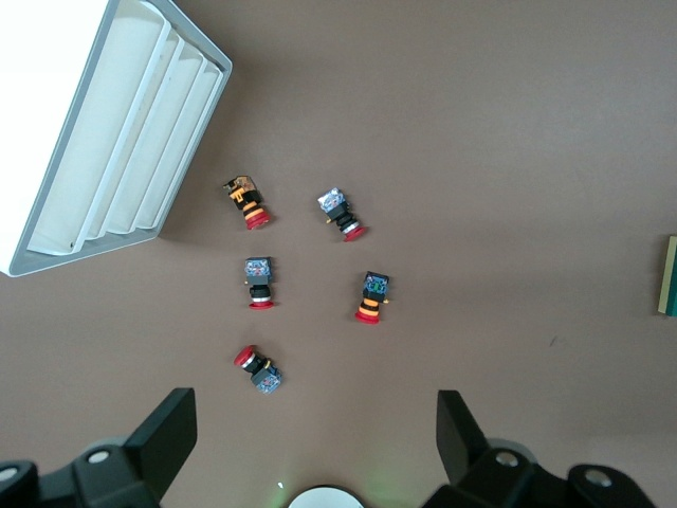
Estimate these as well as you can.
Q1. From where this photo was taken, how far away is point (251, 180)?
A1. 61.7 cm

Q2. Range to point (561, 328)?
A2. 65.2 cm

Q3. What distance separates point (52, 209) from the camera?
A3. 37.5 cm

